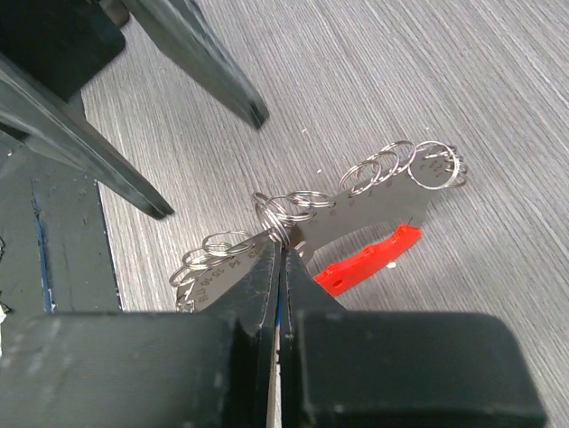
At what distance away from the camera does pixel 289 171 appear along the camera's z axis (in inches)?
9.94

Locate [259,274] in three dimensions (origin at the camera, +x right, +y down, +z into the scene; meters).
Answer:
(-0.008, 0.019, 0.109)

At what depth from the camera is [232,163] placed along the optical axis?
0.872 ft

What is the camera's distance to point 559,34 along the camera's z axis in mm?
231

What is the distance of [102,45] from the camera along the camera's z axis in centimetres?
14.4

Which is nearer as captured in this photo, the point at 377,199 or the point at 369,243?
the point at 377,199

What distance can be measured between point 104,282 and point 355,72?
9.65 inches

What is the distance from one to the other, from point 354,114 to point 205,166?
117 mm

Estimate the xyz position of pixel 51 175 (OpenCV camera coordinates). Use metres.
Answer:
(-0.203, -0.033, 0.305)

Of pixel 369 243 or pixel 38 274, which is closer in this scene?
pixel 369 243

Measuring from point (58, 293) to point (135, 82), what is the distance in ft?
0.61

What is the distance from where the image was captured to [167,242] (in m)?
0.26

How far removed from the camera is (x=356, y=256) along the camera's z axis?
0.658 feet

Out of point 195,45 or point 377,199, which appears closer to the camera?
point 195,45

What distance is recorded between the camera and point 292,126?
0.858 ft

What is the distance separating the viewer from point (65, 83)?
143mm

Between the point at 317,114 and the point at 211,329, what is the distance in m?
0.24

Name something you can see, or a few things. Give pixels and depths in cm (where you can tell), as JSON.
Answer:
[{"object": "red plastic tag", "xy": [366, 263], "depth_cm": 20.0}, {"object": "keyring", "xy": [294, 208]}]
